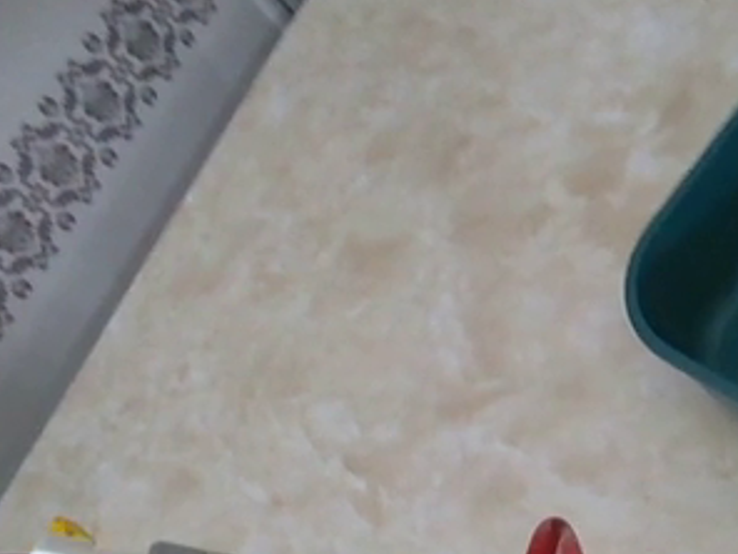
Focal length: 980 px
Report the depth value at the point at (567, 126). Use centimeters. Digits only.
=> 57.4
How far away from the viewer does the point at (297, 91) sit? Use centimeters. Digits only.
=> 76.8
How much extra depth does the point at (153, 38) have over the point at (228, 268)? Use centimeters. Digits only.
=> 11.9
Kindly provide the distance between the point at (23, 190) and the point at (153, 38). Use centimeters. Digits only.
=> 15.8
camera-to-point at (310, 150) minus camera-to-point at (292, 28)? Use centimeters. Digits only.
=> -11.5
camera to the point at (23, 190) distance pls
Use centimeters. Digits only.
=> 74.8
